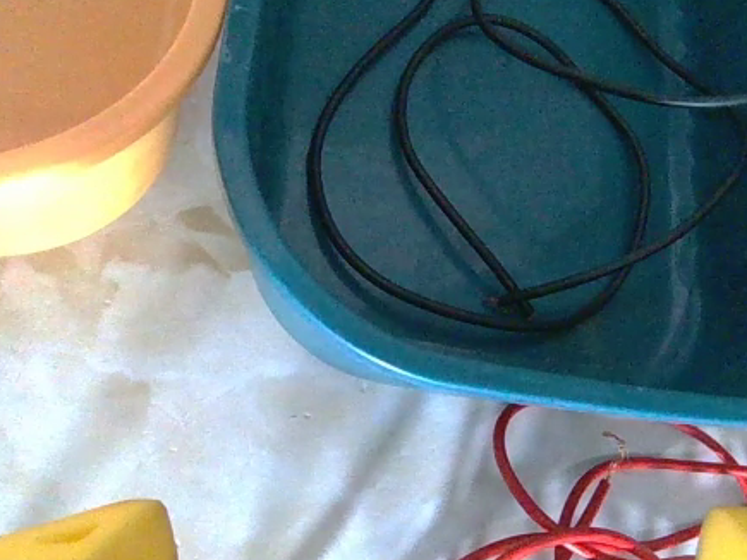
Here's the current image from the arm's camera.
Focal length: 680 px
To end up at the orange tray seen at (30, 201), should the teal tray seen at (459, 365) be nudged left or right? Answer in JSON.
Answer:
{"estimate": "left"}
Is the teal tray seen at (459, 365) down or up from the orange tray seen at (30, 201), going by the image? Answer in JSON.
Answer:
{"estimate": "down"}
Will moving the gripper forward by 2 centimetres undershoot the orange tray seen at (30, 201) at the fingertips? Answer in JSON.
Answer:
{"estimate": true}
